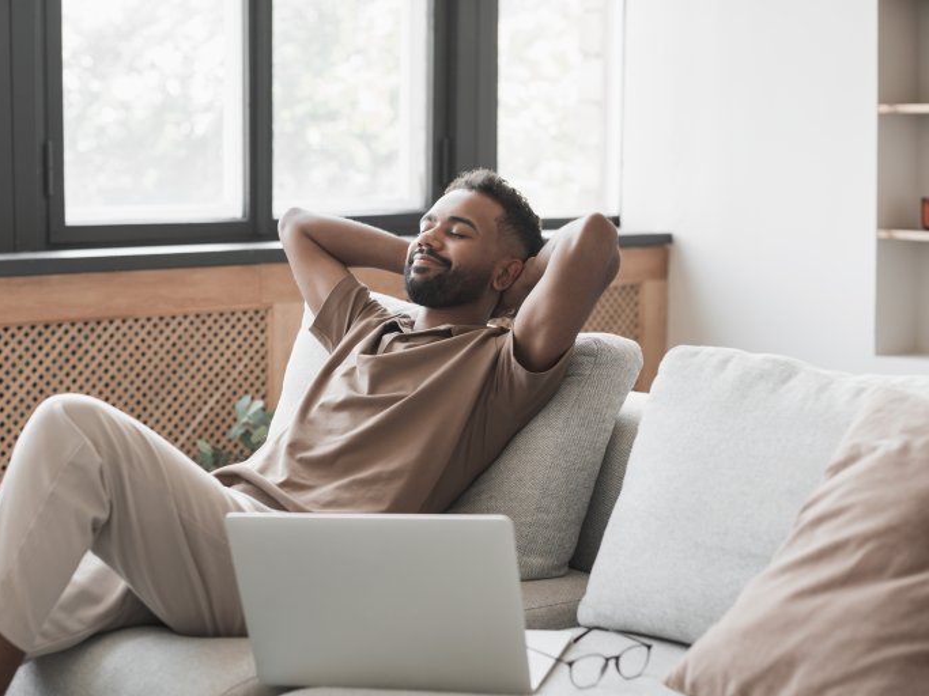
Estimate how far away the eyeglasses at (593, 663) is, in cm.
202.1
